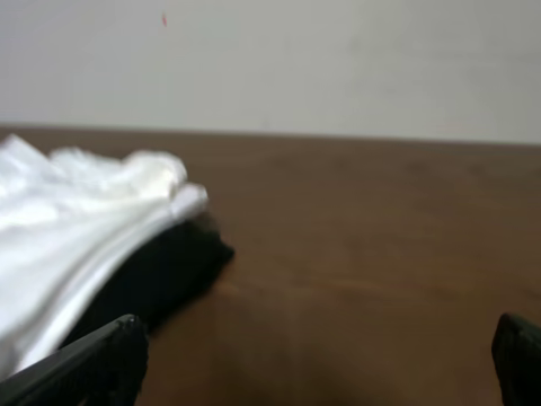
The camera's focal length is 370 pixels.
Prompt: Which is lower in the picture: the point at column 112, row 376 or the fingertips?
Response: the point at column 112, row 376

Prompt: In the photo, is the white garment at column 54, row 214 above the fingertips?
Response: yes

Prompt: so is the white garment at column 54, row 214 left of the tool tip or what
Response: yes

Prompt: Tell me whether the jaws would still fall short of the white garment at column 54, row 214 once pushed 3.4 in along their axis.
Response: yes

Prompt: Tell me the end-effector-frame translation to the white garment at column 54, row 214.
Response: left: 7.4 in, then down: 2.0 in, then forward: 6.3 in

